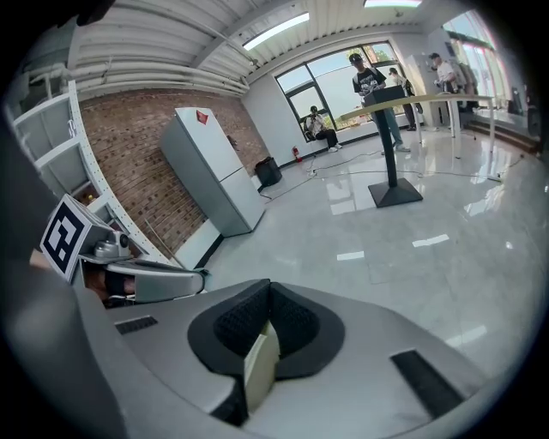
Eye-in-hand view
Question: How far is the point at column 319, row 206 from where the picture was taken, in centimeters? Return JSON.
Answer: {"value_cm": 119.7}

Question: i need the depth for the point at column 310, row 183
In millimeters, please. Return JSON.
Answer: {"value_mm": 1756}

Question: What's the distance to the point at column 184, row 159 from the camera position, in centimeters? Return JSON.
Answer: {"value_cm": 110.0}

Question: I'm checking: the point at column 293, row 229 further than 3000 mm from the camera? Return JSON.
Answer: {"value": false}

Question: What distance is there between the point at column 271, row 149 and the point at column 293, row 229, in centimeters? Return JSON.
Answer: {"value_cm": 330.9}

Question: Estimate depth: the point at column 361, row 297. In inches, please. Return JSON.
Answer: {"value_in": 18.0}

